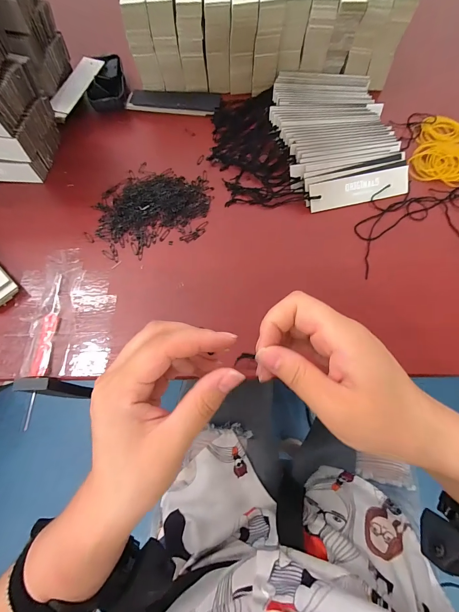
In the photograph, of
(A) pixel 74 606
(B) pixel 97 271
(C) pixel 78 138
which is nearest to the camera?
(A) pixel 74 606

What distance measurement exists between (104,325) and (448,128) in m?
0.52

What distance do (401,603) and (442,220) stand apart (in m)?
0.43

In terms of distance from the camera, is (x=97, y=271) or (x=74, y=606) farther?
(x=97, y=271)

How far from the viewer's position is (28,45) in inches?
13.89

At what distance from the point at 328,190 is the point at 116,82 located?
0.35m

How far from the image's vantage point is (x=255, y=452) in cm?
43.3

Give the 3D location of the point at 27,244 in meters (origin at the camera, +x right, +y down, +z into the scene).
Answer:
(-0.247, -0.075, 0.363)

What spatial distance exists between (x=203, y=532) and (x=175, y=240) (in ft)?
1.14

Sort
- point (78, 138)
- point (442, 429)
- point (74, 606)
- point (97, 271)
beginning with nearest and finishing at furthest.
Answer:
point (442, 429)
point (74, 606)
point (97, 271)
point (78, 138)

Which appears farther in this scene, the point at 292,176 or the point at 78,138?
the point at 78,138

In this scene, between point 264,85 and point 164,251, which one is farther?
point 264,85

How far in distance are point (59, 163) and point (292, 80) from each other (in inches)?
13.58

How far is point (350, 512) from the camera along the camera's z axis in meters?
0.39

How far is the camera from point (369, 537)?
36.9cm

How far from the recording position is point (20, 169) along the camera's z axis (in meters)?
0.36

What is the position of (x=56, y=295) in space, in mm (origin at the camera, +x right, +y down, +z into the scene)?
(-188, -11, 322)

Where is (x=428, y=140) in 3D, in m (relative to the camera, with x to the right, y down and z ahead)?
(0.273, -0.227, 0.409)

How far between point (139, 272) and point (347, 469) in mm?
404

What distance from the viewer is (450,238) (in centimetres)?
34.9

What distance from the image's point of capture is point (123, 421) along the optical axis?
160 millimetres

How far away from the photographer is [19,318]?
31.3 cm

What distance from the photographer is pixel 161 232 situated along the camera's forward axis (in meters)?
0.35
